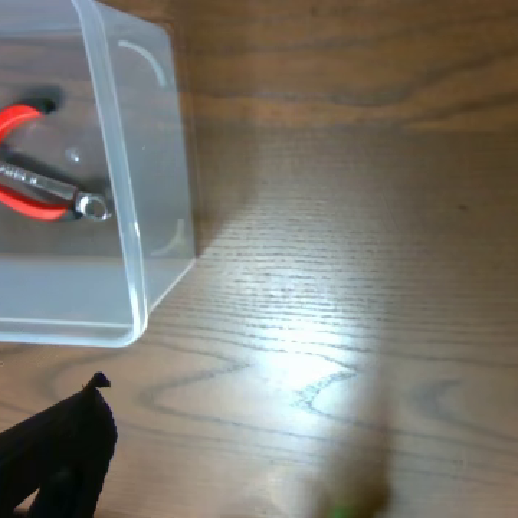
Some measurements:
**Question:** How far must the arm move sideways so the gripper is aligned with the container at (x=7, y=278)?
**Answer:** left 24.7 cm

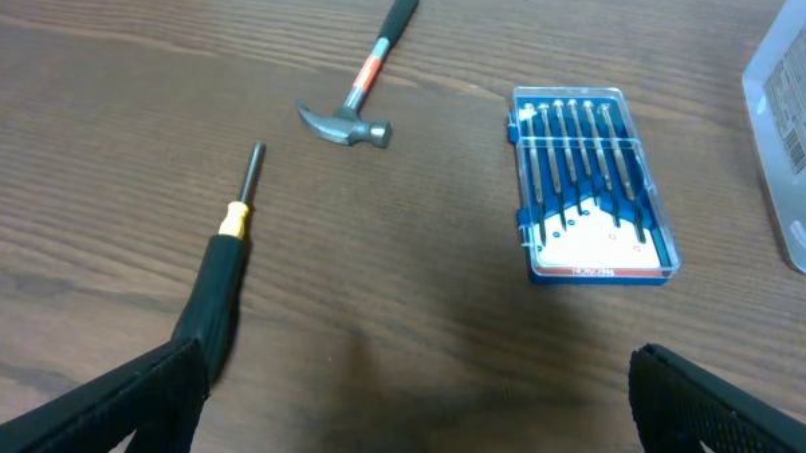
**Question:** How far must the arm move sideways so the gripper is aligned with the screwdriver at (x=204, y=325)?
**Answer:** left 9.5 cm

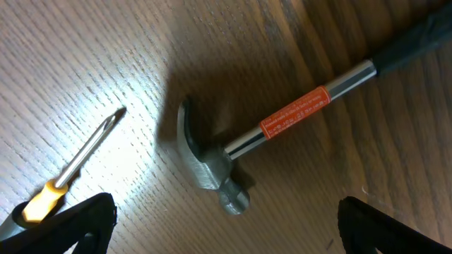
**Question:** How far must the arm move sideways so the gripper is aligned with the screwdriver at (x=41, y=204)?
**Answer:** left 9.5 cm

